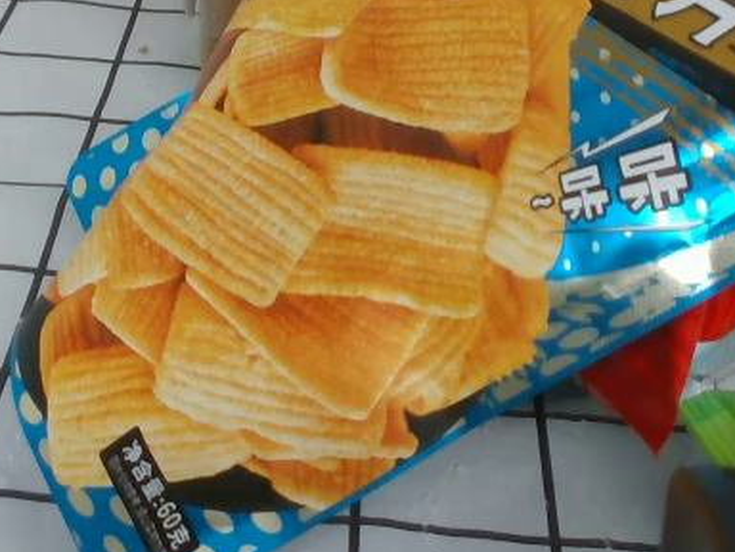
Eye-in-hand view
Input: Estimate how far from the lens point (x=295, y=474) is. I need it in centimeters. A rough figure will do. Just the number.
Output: 21
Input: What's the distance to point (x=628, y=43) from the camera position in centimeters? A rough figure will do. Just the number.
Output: 20
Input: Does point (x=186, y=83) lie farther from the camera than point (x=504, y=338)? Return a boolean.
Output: true
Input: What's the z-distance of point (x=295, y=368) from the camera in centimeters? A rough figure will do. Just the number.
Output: 20
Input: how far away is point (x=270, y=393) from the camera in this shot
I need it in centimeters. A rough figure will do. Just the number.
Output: 21
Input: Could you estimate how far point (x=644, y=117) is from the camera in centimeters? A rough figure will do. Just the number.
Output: 19
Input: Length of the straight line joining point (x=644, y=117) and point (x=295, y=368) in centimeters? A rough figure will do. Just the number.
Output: 7
